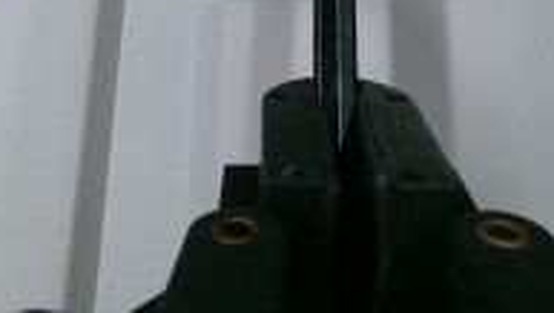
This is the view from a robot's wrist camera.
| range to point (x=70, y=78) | 14.4 centimetres. |
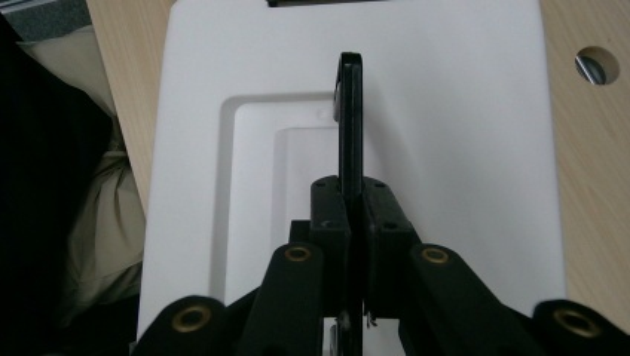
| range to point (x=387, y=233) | 7.1 centimetres. |
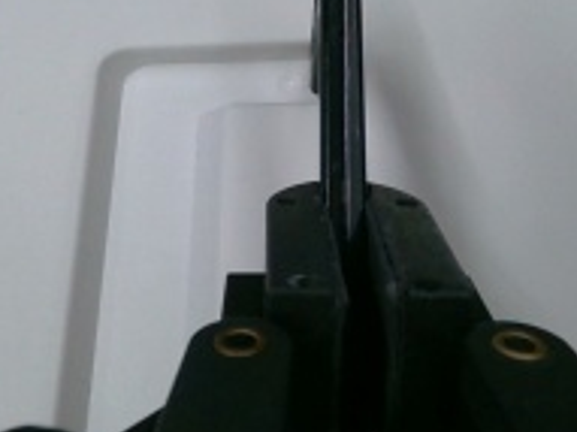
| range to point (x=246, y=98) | 16.0 centimetres. |
